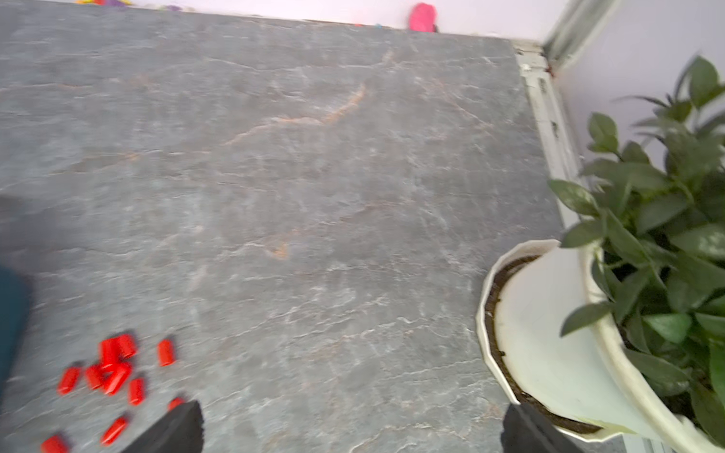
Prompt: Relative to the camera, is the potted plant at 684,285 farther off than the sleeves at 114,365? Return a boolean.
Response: false

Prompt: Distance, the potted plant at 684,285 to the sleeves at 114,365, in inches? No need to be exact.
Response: Estimated: 15 inches.

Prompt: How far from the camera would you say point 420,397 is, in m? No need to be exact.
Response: About 0.28 metres.

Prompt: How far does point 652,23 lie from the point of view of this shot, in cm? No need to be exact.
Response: About 38 centimetres from the camera.

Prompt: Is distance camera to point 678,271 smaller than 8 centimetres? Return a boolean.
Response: false

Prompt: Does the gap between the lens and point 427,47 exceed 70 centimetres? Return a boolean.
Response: false

